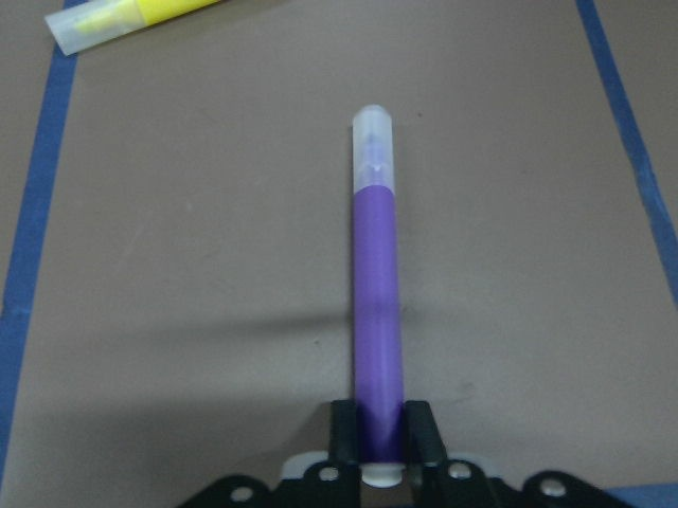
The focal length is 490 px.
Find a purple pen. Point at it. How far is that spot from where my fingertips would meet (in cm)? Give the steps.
Where the fingertips would meet: at (379, 431), depth ~ 16.0 cm
Purple pen: at (375, 246), depth ~ 17.3 cm
Ahead = object depth - fingertip depth = 17.3 - 16.0 = 1.3 cm
Right of the fingertips ~ -0.1 cm
Down from the fingertips ~ -6.1 cm
Straight-line distance = sqrt(ahead**2 + right**2 + down**2) = sqrt(1.3**2 + (-0.1)**2 + (-6.1)**2) = 6.2 cm
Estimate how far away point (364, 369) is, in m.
0.156
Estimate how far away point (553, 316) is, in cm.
18.1
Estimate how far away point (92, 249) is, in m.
0.175
